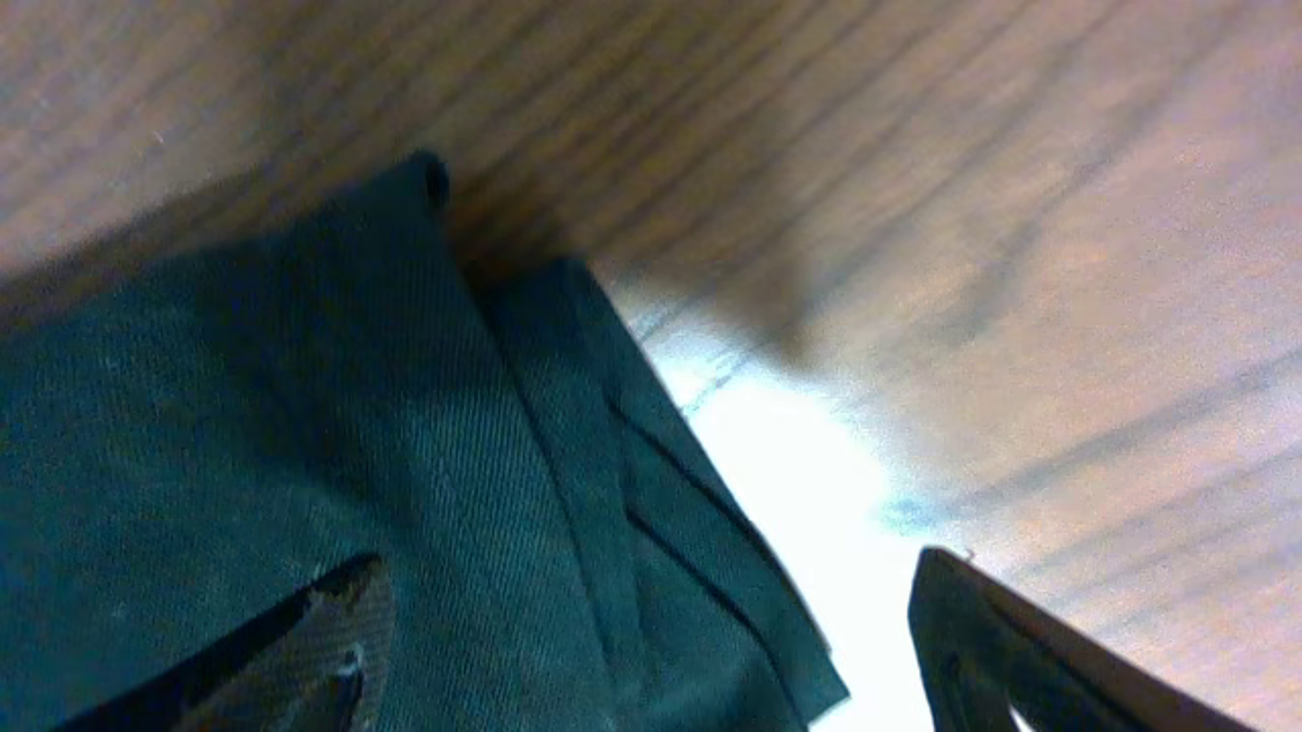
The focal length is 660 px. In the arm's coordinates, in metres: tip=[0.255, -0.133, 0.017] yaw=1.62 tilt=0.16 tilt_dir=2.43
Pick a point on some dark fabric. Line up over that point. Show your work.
Dark fabric: pixel (287, 413)
Going straight down, the gripper lands at: (626, 494)
Error right in the picture ≈ -0.059 m
Error up in the picture ≈ 0.019 m
Picture right, in the arm's axes = (cos(yaw), sin(yaw)) = (cos(1.62), sin(1.62)) = (-0.049, 0.999)
Picture up, in the arm's axes = (-sin(yaw), cos(yaw)) = (-0.999, -0.049)
Move = error right * picture right + error up * picture up = -0.059 * (-0.049, 0.999) + 0.019 * (-0.999, -0.049) = (-0.016, -0.060) m
Target = tip + move = (0.255, -0.133) + (-0.016, -0.060) = (0.239, -0.193) m
Distance to move = sqrt((-0.016)^2 + (-0.060)^2) = 0.062 m
Already lined up (within 0.02 m)? 0.062 >= 0.02, so no
